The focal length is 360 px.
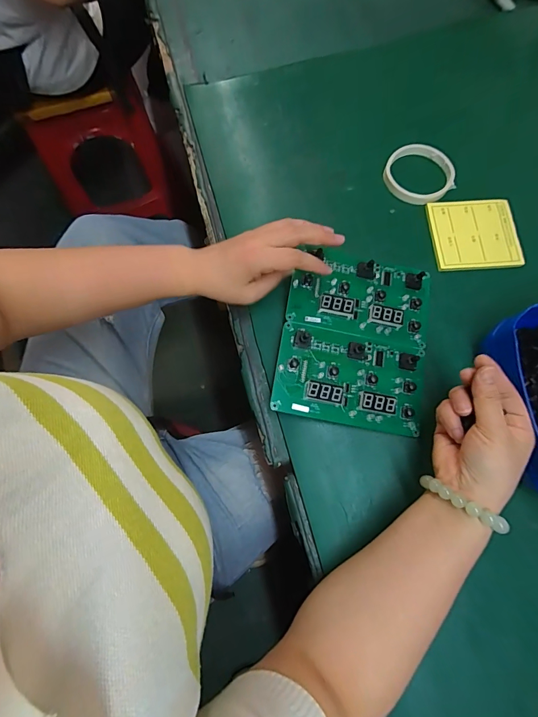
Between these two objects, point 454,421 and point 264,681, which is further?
point 454,421

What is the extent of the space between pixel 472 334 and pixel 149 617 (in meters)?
0.42

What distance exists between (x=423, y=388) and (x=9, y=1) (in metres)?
0.88

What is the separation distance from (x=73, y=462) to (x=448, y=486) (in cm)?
29.6

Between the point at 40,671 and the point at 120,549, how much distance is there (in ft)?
0.21

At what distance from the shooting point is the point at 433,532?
0.30m

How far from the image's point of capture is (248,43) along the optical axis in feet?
1.82

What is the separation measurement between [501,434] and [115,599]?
11.76 inches

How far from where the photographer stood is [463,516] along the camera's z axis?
298mm

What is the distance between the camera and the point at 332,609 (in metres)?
0.31

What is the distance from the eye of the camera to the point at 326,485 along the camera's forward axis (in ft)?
1.28

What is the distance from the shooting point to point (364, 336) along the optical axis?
414 mm

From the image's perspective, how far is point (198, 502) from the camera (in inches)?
11.41

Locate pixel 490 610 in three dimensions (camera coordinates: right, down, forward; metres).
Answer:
(0.225, 0.257, 0.368)

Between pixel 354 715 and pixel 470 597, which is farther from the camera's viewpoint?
pixel 470 597

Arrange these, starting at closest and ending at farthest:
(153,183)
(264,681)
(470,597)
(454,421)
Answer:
(264,681) → (454,421) → (470,597) → (153,183)

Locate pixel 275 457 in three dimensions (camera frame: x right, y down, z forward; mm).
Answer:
(7, 108, 397)

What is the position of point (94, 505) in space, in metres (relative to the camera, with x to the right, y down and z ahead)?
(-0.106, 0.089, 0.219)

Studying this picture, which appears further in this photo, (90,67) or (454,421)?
(90,67)

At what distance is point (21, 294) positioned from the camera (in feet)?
1.08

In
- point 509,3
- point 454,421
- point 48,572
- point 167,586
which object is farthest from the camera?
point 509,3

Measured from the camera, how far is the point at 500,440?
29.4 centimetres

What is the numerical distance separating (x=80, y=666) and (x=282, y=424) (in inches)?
10.63
